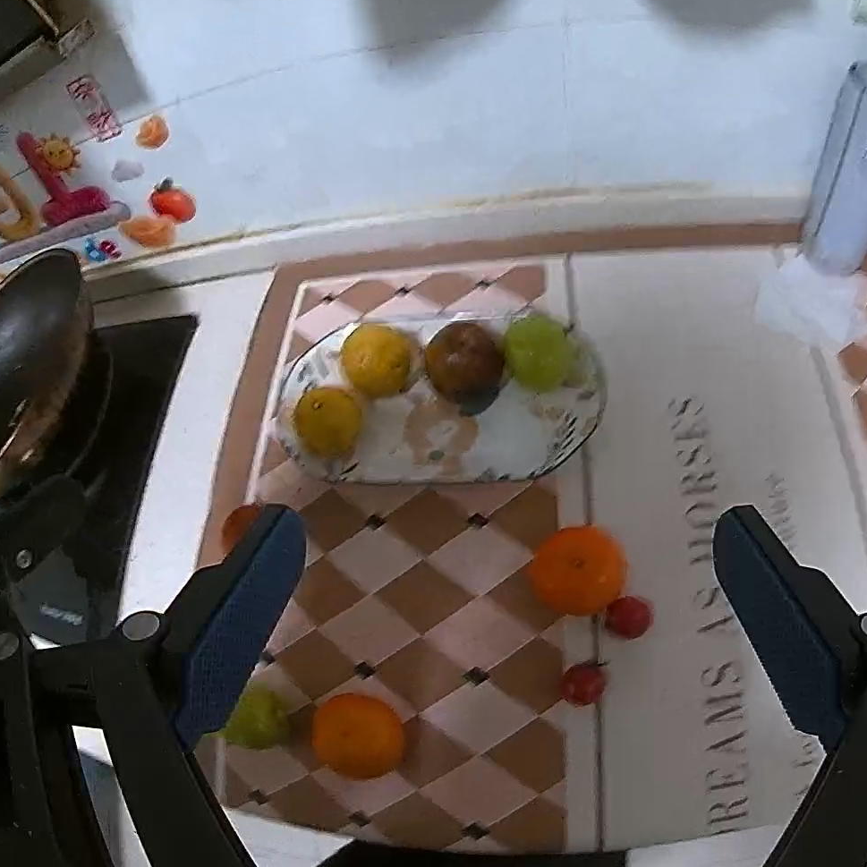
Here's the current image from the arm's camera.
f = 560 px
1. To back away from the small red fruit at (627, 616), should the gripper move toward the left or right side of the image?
left
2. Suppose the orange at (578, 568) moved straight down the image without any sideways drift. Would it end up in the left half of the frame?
no
